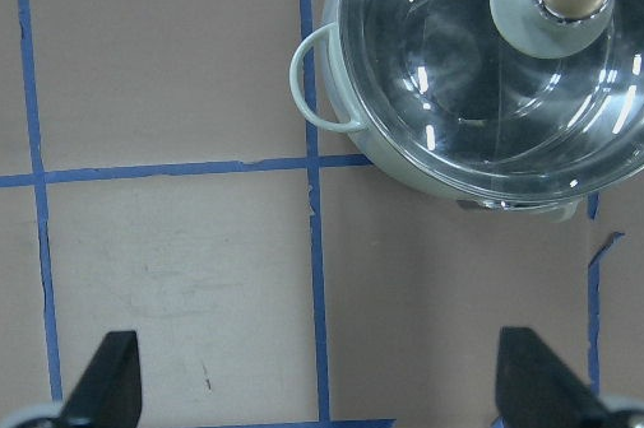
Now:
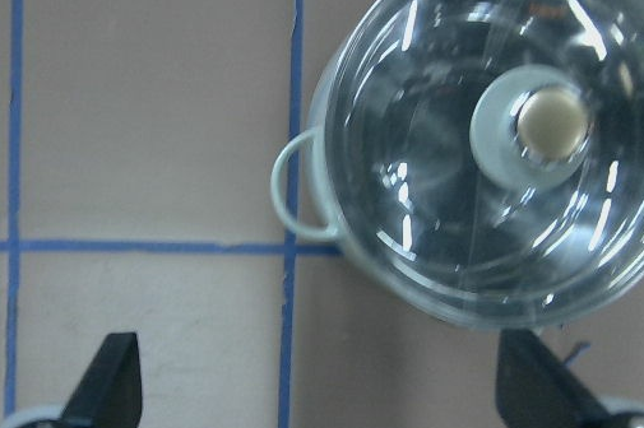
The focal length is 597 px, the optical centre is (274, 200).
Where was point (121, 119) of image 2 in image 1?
[134, 42]
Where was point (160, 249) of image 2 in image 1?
[183, 170]
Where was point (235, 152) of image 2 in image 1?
[250, 67]
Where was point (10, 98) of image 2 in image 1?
[22, 31]
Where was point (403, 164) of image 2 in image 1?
[421, 68]
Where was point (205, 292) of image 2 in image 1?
[232, 209]
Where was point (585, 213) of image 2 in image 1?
[610, 91]
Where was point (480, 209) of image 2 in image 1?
[503, 104]
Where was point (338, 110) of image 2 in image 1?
out of view
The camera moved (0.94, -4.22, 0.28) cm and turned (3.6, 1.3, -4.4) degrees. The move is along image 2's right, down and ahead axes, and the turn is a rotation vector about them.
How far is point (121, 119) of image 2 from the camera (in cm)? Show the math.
Match in image 1: (134, 42)
Lens distortion: small
Without the rotation = (134, 42) rotated by (-3.6, -1.3, 4.4) degrees = (133, 70)
Shift in y = 70 - 119 = -49 px
Pixels from centre = 70 - 200 = -130 px
Depth = (focal length * move down - pixels from centre * move ahead) / shift = (597 * (-4.22) - (-130) * 0.28) / (-49) = (-2519.34 - (-36.4)) / (-49) = -2482.94 / (-49) = 50.7 cm
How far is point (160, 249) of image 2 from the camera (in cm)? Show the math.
Match in image 1: (183, 170)
Lens distortion: small
Without the rotation = (183, 170) rotated by (-3.6, -1.3, 4.4) degrees = (170, 200)
Shift in y = 200 - 249 = -49 px
Pixels from centre = 200 - 200 = 0 px
Depth = (focal length * move down - pixels from centre * move ahead) / shift = (597 * (-4.22) - 0 * 0.28) / (-49) = (-2519.34 - 0) / (-49) = -2519.34 / (-49) = 51.4 cm
